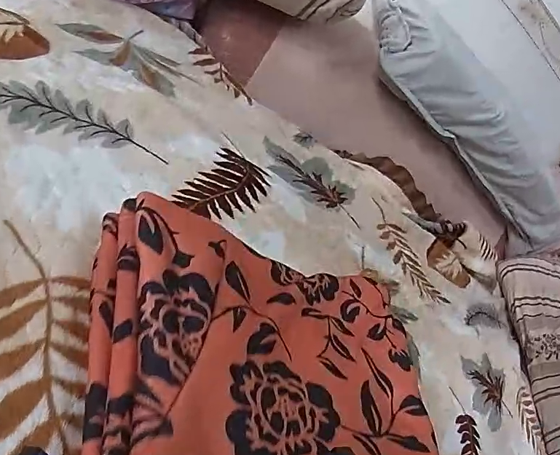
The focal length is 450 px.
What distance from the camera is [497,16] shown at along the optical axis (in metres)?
0.889

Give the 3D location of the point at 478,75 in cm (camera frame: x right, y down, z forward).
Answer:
(35.0, -27.7, 69.4)

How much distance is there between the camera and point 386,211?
67.4 centimetres

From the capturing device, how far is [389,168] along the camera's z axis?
0.741 metres

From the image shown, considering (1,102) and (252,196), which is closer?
(1,102)

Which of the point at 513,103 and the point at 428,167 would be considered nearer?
the point at 428,167

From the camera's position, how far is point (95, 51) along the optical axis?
43.4 centimetres

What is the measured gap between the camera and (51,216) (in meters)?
0.245

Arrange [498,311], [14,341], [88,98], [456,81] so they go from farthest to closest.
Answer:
[498,311], [456,81], [88,98], [14,341]

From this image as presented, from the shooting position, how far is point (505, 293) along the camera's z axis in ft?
2.836

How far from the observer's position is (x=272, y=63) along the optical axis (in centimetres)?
65.0

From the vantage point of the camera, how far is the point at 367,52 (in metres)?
0.686

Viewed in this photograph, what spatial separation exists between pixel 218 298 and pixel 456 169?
697mm

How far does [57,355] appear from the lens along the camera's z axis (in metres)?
0.184

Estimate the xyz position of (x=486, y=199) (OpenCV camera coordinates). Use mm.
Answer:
(426, -77, 854)

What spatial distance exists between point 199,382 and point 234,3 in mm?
608

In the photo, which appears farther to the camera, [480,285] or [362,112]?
[480,285]

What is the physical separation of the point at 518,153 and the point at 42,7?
0.761 metres

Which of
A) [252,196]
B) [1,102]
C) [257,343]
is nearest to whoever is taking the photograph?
[257,343]

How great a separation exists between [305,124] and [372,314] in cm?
43.2

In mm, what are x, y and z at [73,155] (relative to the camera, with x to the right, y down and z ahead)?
(-145, -58, 299)

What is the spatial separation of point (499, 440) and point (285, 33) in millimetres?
641

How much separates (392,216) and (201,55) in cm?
36.4
